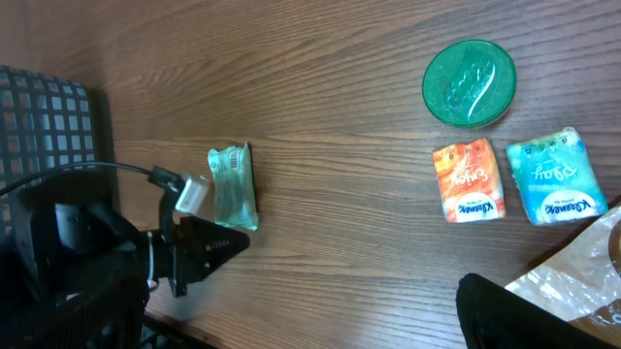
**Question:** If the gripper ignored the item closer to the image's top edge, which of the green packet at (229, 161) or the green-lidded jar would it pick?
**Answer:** the green packet

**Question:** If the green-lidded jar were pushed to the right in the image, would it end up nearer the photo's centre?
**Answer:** no

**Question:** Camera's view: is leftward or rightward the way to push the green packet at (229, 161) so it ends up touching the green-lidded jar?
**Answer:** rightward

